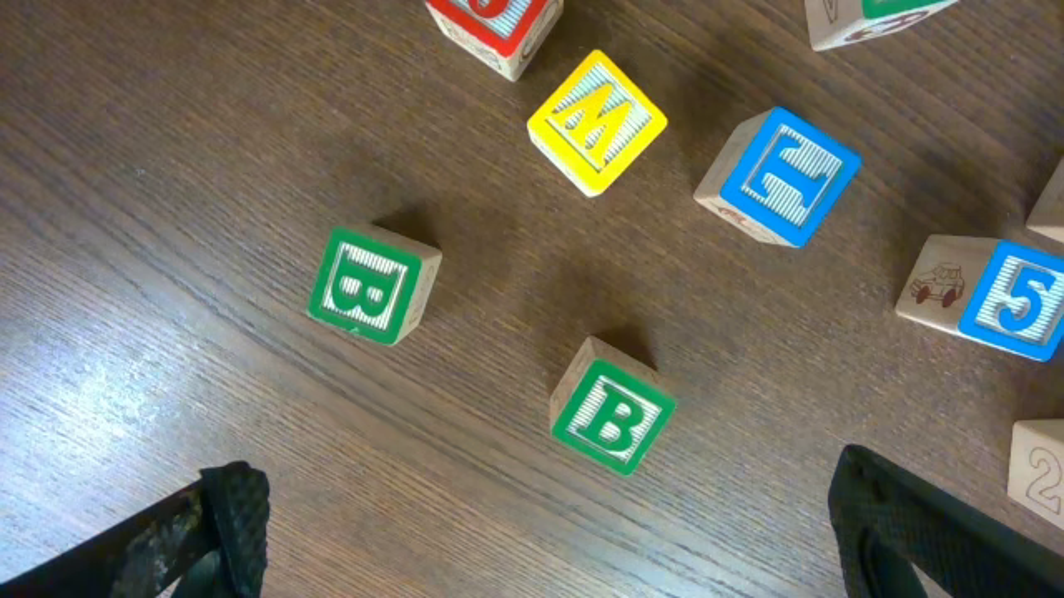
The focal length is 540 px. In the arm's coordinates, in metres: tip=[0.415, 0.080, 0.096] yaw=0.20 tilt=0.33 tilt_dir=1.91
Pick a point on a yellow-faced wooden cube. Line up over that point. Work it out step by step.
Yellow-faced wooden cube: at (596, 123)
Going straight down, the gripper lands at: (543, 354)
Offset right in the picture ≈ 0.015 m
Offset up in the picture ≈ 0.077 m
Picture right, in the arm's axes = (cos(yaw), sin(yaw)) = (cos(0.20), sin(0.20)) = (0.980, 0.199)
Picture up, in the arm's axes = (-sin(yaw), cos(yaw)) = (-0.199, 0.980)
Move = offset right * picture right + offset up * picture up = 0.015 * (0.980, 0.199) + 0.077 * (-0.199, 0.980) = (-0.001, 0.078) m
Goal = tip + move = (0.415, 0.080) + (-0.001, 0.078) = (0.414, 0.158) m
Length of the move = sqrt((-0.001)^2 + 0.078^2) = 0.078 m
Already lined up (within 0.02 m)? 0.078 >= 0.02, so no
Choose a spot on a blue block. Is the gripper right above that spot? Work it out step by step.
Blue block: at (795, 168)
Going straight down, the gripper lands at: (543, 354)
Offset right in the picture ≈ 0.072 m
Offset up in the picture ≈ 0.065 m
Picture right, in the arm's axes = (cos(yaw), sin(yaw)) = (cos(0.20), sin(0.20)) = (0.980, 0.199)
Picture up, in the arm's axes = (-sin(yaw), cos(yaw)) = (-0.199, 0.980)
Move = offset right * picture right + offset up * picture up = 0.072 * (0.980, 0.199) + 0.065 * (-0.199, 0.980) = (0.058, 0.078) m
Goal = tip + move = (0.415, 0.080) + (0.058, 0.078) = (0.473, 0.158) m
Length of the move = sqrt(0.058^2 + 0.078^2) = 0.097 m
Lined up (within 0.02 m)? 0.097 >= 0.02, so no
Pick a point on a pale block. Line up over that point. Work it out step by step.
Pale block: at (1036, 472)
Going straight down, the gripper lands at: (543, 354)
Offset right in the picture ≈ 0.172 m
Offset up in the picture ≈ -0.036 m
Picture right, in the arm's axes = (cos(yaw), sin(yaw)) = (cos(0.20), sin(0.20)) = (0.980, 0.199)
Picture up, in the arm's axes = (-sin(yaw), cos(yaw)) = (-0.199, 0.980)
Move = offset right * picture right + offset up * picture up = 0.172 * (0.980, 0.199) + (-0.036) * (-0.199, 0.980) = (0.176, -0.001) m
Goal = tip + move = (0.415, 0.080) + (0.176, -0.001) = (0.591, 0.079) m
Length of the move = sqrt(0.176^2 + (-0.001)^2) = 0.176 m
Already lined up (within 0.02 m)? 0.176 >= 0.02, so no
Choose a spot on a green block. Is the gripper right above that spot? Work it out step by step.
Green block: at (378, 268)
Going straight down, the gripper lands at: (543, 354)
Offset right in the picture ≈ -0.050 m
Offset up in the picture ≈ 0.034 m
Picture right, in the arm's axes = (cos(yaw), sin(yaw)) = (cos(0.20), sin(0.20)) = (0.980, 0.199)
Picture up, in the arm's axes = (-sin(yaw), cos(yaw)) = (-0.199, 0.980)
Move = offset right * picture right + offset up * picture up = -0.050 * (0.980, 0.199) + 0.034 * (-0.199, 0.980) = (-0.056, 0.023) m
Goal = tip + move = (0.415, 0.080) + (-0.056, 0.023) = (0.359, 0.103) m
Length of the move = sqrt((-0.056)^2 + 0.023^2) = 0.061 m
Lined up (within 0.02 m)? 0.061 >= 0.02, so no
